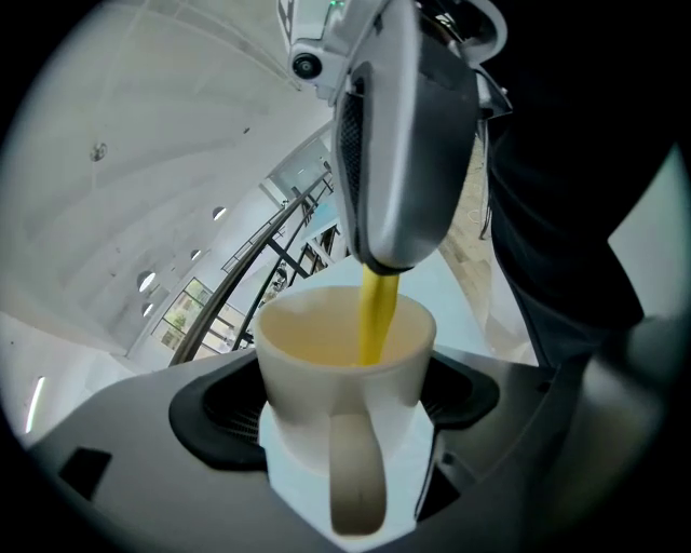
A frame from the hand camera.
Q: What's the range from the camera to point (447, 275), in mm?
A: 349 mm.
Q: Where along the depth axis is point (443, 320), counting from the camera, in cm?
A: 29.1 cm.
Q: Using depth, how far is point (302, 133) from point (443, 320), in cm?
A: 572.5 cm.
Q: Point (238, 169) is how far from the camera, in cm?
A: 413.1 cm.
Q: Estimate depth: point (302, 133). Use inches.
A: 154.4 in.
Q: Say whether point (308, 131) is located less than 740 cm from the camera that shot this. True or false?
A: True.
